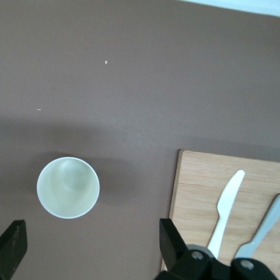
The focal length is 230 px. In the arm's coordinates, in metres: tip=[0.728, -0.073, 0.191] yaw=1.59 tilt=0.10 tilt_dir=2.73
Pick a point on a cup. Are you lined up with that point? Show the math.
Cup: at (68, 187)
Going straight down, the gripper lands at: (94, 181)
Offset right in the picture ≈ -0.041 m
Offset up in the picture ≈ -0.018 m
Picture right, in the arm's axes = (cos(yaw), sin(yaw)) = (cos(1.59), sin(1.59)) = (-0.019, 1.000)
Picture up, in the arm's axes = (-sin(yaw), cos(yaw)) = (-1.000, -0.019)
Move = offset right × picture right + offset up × picture up = -0.041 × (-0.019, 1.000) + (-0.018) × (-1.000, -0.019) = (0.019, -0.041) m
Target = tip + move = (0.728, -0.073) + (0.019, -0.041) = (0.747, -0.114) m
Distance to move = √(0.019² + (-0.041)²) = 0.045 m
Lined up (within 0.02 m)? 0.045 ≥ 0.02, so no
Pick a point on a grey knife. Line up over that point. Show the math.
Grey knife: at (265, 224)
Going straight down, the gripper lands at: (94, 181)
Offset right in the picture ≈ 0.268 m
Offset up in the picture ≈ -0.081 m
Picture right, in the arm's axes = (cos(yaw), sin(yaw)) = (cos(1.59), sin(1.59)) = (-0.019, 1.000)
Picture up, in the arm's axes = (-sin(yaw), cos(yaw)) = (-1.000, -0.019)
Move = offset right × picture right + offset up × picture up = 0.268 × (-0.019, 1.000) + (-0.081) × (-1.000, -0.019) = (0.076, 0.270) m
Target = tip + move = (0.728, -0.073) + (0.076, 0.270) = (0.804, 0.197) m
Distance to move = √(0.076² + 0.270²) = 0.280 m
Lined up before the move (within 0.02 m)? 0.280 ≥ 0.02, so no
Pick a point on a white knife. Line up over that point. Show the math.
White knife: at (225, 207)
Going straight down, the gripper lands at: (94, 181)
Offset right in the picture ≈ 0.203 m
Offset up in the picture ≈ -0.052 m
Picture right, in the arm's axes = (cos(yaw), sin(yaw)) = (cos(1.59), sin(1.59)) = (-0.019, 1.000)
Picture up, in the arm's axes = (-sin(yaw), cos(yaw)) = (-1.000, -0.019)
Move = offset right × picture right + offset up × picture up = 0.203 × (-0.019, 1.000) + (-0.052) × (-1.000, -0.019) = (0.048, 0.204) m
Target = tip + move = (0.728, -0.073) + (0.048, 0.204) = (0.776, 0.131) m
Distance to move = √(0.048² + 0.204²) = 0.210 m
Lined up before the move (within 0.02 m)? 0.210 ≥ 0.02, so no
